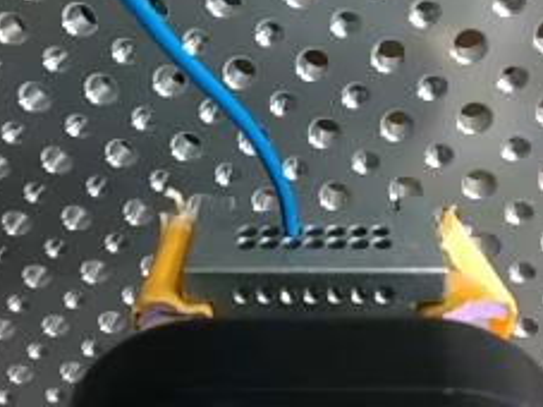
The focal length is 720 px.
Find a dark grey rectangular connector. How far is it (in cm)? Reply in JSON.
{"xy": [364, 269], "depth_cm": 11.3}
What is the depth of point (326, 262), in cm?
11.4
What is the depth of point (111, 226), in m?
0.221
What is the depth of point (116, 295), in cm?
23.2
